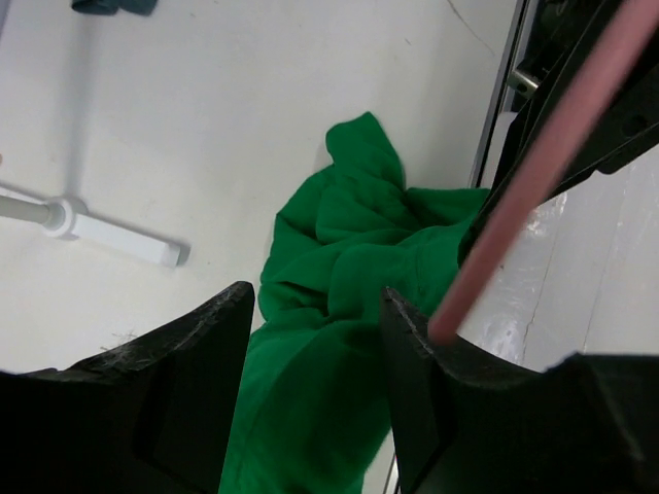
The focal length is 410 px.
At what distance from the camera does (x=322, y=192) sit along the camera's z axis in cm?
45.4

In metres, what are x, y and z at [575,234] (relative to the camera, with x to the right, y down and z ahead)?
(0.267, -0.018, 0.436)

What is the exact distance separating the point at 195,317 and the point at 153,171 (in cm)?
48.2

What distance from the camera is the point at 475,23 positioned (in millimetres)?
469

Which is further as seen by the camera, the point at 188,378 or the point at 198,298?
the point at 198,298

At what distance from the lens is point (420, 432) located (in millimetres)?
80

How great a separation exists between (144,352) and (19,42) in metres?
0.720

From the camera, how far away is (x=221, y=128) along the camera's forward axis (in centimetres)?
51.7

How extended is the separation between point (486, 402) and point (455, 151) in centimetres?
45.7

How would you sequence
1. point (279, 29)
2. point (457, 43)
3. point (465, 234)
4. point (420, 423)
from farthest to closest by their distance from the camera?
point (279, 29)
point (457, 43)
point (465, 234)
point (420, 423)

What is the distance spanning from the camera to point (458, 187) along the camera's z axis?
0.463 metres

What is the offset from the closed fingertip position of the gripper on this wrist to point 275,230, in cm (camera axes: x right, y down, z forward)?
(-5.7, -4.1, 32.1)

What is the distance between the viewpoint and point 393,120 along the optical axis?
48.0cm

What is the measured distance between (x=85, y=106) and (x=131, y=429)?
24.54 inches

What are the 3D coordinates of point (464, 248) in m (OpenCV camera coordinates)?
(0.069, -0.001, 0.206)

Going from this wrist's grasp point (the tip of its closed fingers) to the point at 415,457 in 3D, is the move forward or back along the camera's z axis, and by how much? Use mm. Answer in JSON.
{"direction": "back", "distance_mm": 64}

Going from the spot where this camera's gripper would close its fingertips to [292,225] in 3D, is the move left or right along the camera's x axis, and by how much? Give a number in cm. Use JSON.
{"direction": "left", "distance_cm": 3.6}

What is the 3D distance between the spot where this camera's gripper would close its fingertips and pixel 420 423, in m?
0.076

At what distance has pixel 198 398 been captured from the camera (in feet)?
0.305

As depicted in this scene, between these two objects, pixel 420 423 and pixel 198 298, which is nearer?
pixel 420 423

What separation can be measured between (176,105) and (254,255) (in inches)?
8.98

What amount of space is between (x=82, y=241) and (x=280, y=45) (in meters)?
0.369

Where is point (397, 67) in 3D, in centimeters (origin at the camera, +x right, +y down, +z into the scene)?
(8.2, -22.0, 48.2)

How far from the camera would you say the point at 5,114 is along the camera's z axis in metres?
0.577

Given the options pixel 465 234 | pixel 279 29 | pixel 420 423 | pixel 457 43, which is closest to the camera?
pixel 420 423

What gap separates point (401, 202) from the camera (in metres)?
0.444

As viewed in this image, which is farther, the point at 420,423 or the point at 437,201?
the point at 437,201
